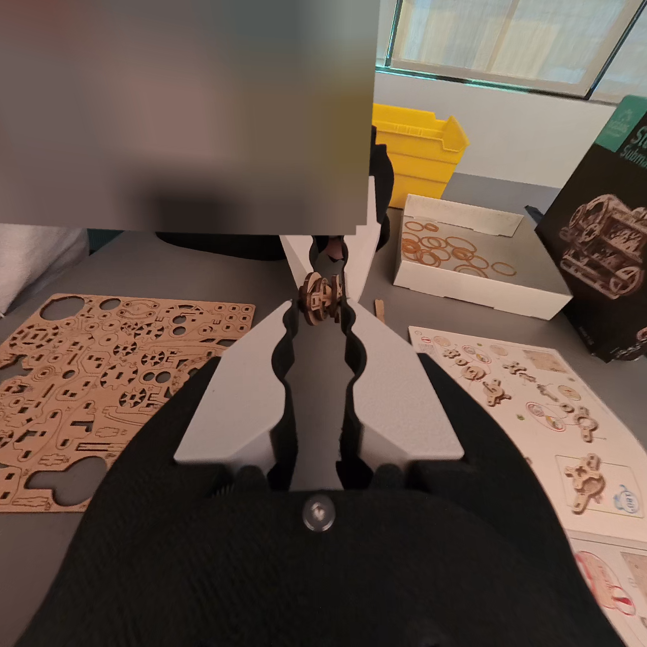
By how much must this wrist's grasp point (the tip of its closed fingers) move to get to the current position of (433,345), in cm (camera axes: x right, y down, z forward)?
(10.0, 3.3, 9.1)

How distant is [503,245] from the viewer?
39.0 cm

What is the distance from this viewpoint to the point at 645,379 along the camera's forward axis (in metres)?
0.246

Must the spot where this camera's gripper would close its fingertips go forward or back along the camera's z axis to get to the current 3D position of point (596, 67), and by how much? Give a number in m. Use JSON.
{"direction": "forward", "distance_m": 1.803}

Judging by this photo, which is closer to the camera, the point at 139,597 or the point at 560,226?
the point at 139,597

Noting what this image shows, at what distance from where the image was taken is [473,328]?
272 mm

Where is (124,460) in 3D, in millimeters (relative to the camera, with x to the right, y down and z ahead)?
(-46, 32, 63)

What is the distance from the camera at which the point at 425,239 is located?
1.247 feet

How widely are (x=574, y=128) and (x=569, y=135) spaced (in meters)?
0.048

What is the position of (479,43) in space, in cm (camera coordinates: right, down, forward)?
(112.8, -201.9, 196.1)

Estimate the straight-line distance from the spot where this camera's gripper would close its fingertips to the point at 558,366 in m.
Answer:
0.232

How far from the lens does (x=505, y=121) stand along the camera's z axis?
2.168m

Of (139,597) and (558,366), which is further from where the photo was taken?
(558,366)

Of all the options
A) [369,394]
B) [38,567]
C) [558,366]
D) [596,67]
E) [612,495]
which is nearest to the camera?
[369,394]

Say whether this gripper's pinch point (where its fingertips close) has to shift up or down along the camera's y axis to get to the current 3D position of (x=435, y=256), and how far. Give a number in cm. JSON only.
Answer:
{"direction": "up", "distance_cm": 7.3}

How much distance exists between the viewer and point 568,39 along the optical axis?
6.192ft

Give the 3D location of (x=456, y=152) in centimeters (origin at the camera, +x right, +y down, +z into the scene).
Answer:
(17.8, -22.9, 36.3)

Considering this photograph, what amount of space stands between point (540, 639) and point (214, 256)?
0.337 m

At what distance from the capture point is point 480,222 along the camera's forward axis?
1.328 feet

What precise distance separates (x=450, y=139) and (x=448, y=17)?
2422 millimetres

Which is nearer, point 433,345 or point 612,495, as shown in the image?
point 612,495

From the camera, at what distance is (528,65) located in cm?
200.1

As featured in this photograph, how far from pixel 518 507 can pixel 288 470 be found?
0.460 feet

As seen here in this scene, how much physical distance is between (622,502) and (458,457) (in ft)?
0.629

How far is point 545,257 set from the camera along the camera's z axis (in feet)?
1.050

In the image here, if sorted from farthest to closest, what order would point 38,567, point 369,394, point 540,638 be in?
point 38,567 > point 369,394 > point 540,638

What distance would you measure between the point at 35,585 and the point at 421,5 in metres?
3.016
